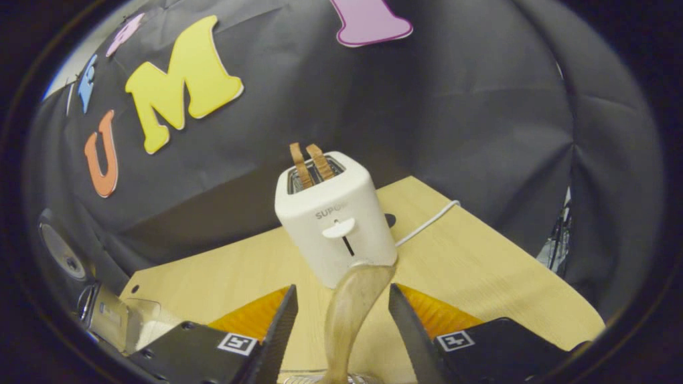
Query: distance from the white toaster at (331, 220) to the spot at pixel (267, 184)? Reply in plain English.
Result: I'd say 28.9 centimeters.
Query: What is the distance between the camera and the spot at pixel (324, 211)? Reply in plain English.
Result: Looks like 22.7 centimeters.
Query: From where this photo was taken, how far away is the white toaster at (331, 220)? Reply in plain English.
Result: The white toaster at (331, 220) sits about 23.1 centimeters away.
